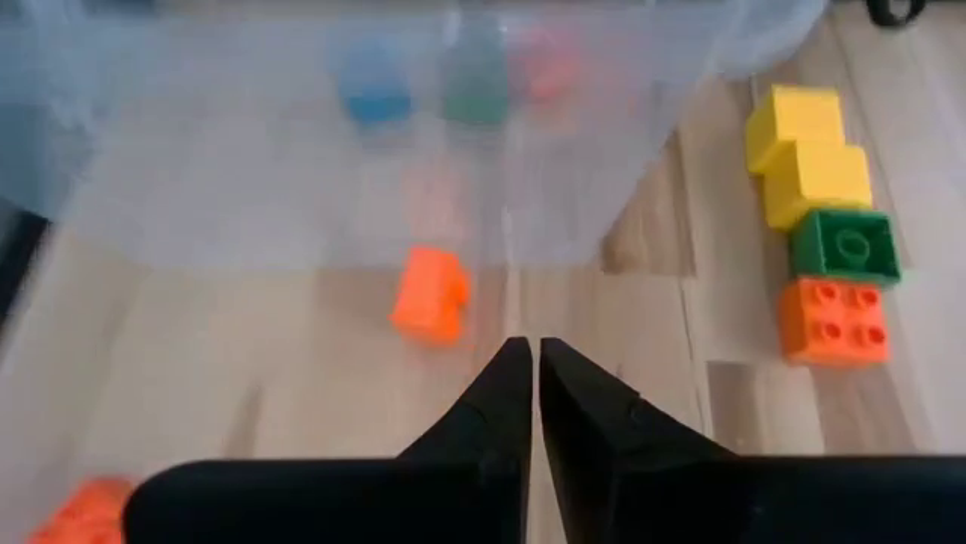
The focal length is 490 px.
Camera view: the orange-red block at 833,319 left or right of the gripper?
Right.
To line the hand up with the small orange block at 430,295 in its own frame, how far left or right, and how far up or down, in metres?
0.036 metres left; 0.022 metres down.
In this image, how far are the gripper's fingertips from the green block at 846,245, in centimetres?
Approx. 17.8 centimetres.
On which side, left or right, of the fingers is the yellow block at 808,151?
Right.
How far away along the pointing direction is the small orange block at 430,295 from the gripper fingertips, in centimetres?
Approx. 8.5 centimetres.
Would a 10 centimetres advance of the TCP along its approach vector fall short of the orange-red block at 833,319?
No.
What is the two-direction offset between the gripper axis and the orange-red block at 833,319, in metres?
0.128 metres right; 0.032 metres down.
